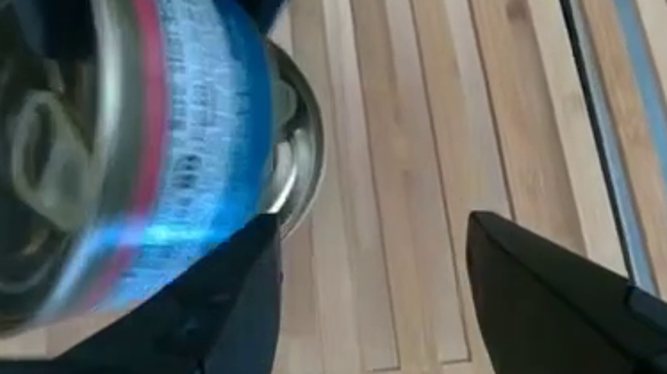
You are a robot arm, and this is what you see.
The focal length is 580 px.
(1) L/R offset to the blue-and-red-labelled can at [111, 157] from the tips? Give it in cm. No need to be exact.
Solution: Left 4 cm.
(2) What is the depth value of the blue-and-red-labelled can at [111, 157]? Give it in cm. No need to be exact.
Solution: Around 9 cm.
